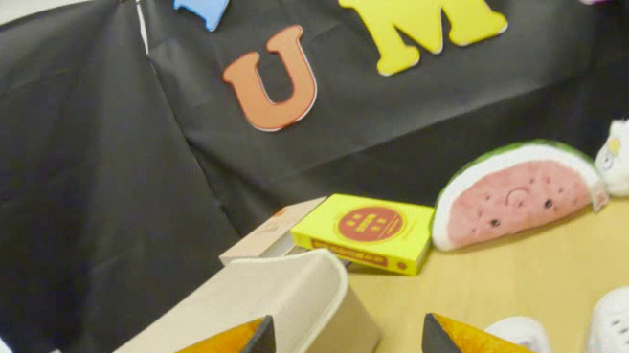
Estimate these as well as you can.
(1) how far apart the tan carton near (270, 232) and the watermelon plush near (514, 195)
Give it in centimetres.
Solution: ~49.7 centimetres
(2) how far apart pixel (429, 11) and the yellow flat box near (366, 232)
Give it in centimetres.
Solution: ~61.9 centimetres
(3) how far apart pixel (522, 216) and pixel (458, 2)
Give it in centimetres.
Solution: ~59.3 centimetres
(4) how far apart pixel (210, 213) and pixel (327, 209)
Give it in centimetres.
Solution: ~64.6 centimetres
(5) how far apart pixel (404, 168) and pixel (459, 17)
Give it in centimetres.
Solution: ~48.3 centimetres
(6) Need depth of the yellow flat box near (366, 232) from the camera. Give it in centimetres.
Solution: 53.3 centimetres, roughly.
